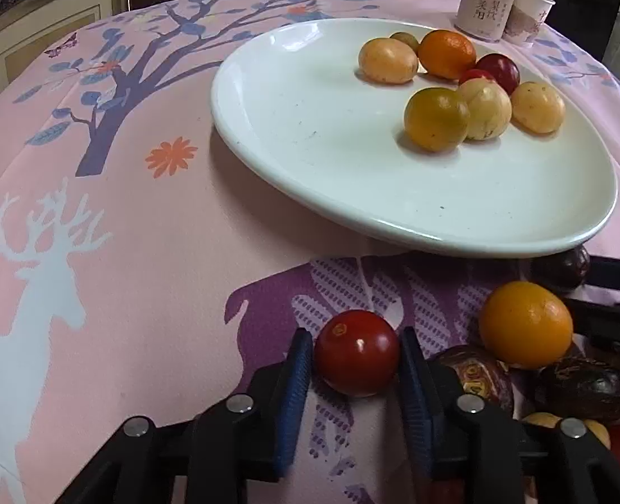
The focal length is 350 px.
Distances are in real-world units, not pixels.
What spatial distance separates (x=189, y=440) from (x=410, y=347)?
72 millimetres

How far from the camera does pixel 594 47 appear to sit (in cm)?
90.0

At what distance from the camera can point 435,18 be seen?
36.4cm

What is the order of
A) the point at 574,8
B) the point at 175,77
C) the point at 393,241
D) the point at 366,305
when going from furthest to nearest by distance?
the point at 574,8 → the point at 175,77 → the point at 366,305 → the point at 393,241

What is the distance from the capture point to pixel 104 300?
14.1 centimetres

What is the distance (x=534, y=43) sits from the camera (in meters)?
0.360

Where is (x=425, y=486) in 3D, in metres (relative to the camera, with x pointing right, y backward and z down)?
(0.039, -0.100, 0.086)

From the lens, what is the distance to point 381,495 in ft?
0.325

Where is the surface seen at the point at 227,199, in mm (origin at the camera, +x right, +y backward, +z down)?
(-42, -172, -26)

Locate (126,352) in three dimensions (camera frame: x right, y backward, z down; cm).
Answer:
(-7.9, -12.8, 4.2)

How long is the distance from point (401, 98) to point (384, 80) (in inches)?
0.80

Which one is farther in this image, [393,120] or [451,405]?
[393,120]

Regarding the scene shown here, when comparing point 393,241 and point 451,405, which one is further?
point 393,241

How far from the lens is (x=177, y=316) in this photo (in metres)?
0.138

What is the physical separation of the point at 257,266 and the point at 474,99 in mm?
152

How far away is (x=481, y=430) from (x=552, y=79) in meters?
0.407

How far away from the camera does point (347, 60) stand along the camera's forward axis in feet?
0.801

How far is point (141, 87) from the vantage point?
0.791ft

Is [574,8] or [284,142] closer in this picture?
[284,142]

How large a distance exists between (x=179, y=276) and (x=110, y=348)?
4.6 cm

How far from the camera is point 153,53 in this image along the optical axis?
277mm

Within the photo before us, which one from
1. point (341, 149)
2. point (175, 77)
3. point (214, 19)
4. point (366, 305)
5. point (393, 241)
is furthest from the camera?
point (214, 19)

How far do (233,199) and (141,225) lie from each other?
0.051 m
